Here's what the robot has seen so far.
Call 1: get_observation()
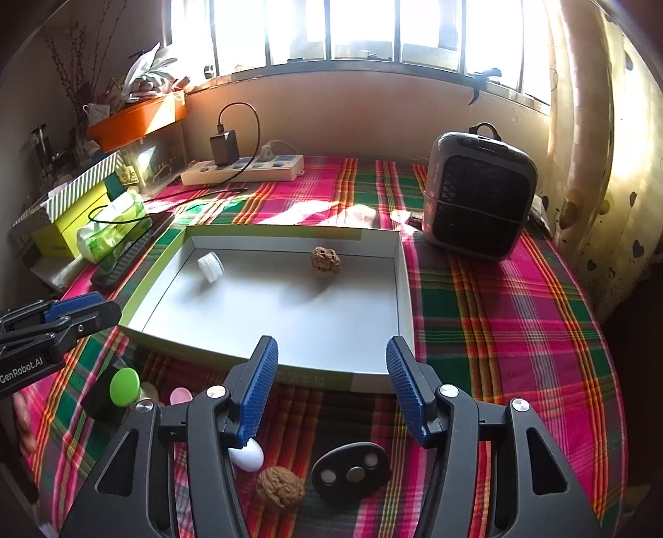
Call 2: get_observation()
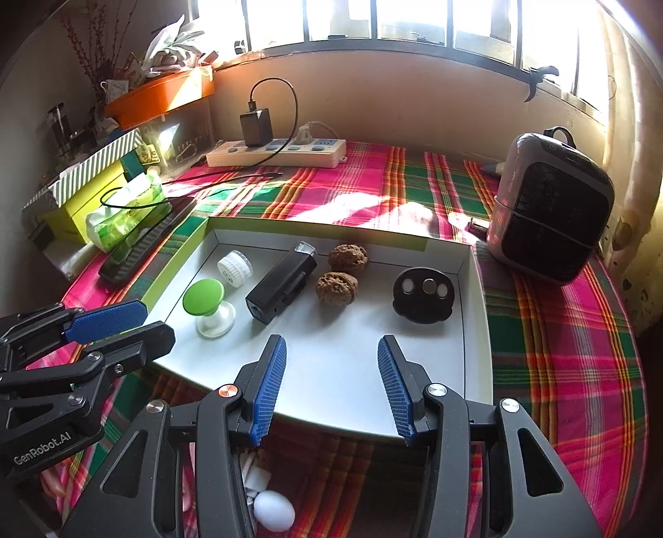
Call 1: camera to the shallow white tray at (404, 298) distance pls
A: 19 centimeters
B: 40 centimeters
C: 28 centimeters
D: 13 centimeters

A

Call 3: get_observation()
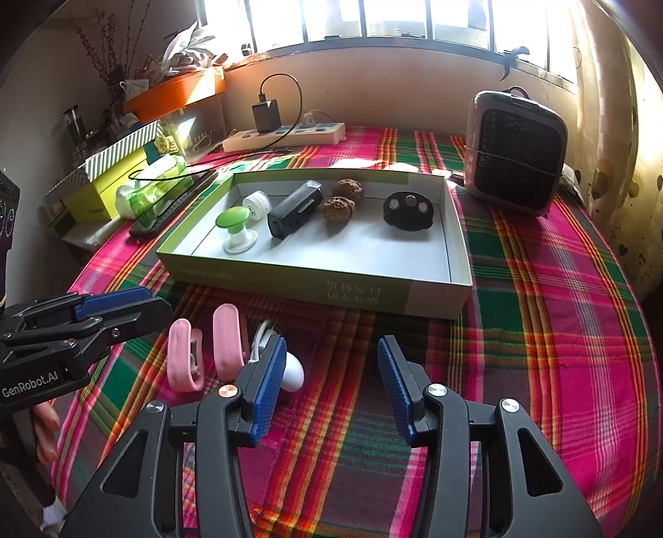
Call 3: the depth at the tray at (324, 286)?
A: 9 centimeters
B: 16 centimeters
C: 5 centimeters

B

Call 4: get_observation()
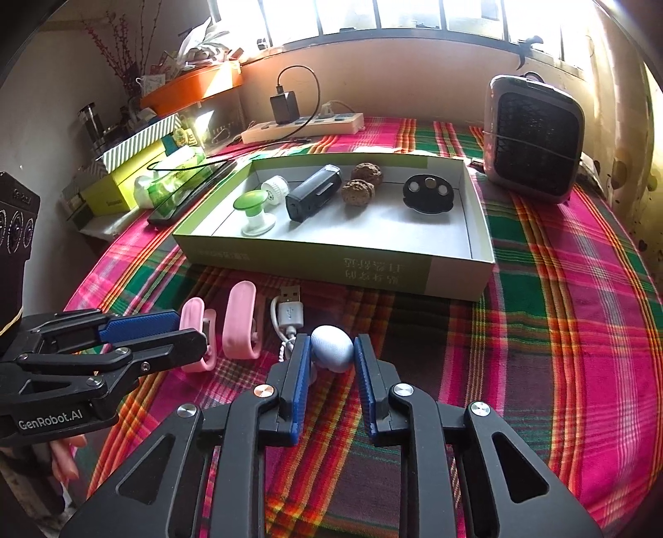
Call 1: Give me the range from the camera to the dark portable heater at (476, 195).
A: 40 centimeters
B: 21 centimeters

B

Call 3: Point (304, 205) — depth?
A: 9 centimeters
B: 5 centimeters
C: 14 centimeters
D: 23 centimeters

D

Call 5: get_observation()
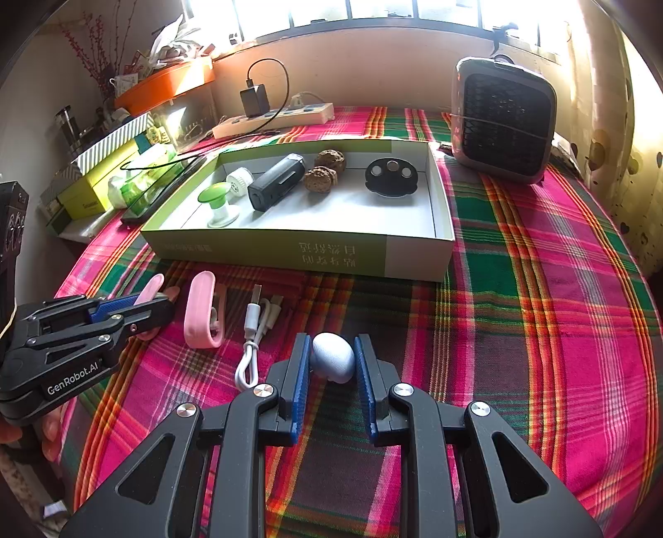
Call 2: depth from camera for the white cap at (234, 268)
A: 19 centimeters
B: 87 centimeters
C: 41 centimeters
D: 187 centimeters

A

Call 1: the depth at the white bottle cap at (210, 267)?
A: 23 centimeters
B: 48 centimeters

A

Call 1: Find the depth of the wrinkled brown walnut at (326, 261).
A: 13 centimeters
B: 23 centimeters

B

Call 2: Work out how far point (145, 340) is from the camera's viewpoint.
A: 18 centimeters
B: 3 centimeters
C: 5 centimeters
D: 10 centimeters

D

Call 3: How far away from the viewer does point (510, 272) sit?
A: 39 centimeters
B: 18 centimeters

B

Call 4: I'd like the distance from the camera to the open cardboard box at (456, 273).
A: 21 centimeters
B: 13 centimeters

B

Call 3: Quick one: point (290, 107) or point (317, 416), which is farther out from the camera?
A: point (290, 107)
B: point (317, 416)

A

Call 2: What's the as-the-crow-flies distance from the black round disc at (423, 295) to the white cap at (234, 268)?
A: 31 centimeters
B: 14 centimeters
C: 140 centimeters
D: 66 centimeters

B

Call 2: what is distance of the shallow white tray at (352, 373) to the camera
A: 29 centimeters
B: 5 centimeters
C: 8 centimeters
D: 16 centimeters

D

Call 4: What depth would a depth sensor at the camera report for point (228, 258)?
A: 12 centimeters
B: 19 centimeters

B

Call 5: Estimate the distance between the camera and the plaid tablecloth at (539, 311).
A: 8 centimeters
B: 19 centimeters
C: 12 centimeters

C

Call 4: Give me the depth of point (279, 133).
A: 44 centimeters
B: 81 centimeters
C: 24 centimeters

A

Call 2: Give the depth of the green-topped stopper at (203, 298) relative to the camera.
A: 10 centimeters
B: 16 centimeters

B

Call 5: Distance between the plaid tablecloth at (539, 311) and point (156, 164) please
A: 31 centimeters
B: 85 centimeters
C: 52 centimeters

C

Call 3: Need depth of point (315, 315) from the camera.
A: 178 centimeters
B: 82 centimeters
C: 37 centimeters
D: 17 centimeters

D

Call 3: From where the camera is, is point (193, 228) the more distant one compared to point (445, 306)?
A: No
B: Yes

B

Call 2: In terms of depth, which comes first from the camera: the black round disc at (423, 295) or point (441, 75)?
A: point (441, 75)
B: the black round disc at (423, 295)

B

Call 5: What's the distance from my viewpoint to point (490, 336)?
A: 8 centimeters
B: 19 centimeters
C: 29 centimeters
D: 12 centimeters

D

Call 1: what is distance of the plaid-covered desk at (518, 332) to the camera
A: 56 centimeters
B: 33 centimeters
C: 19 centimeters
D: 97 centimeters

C

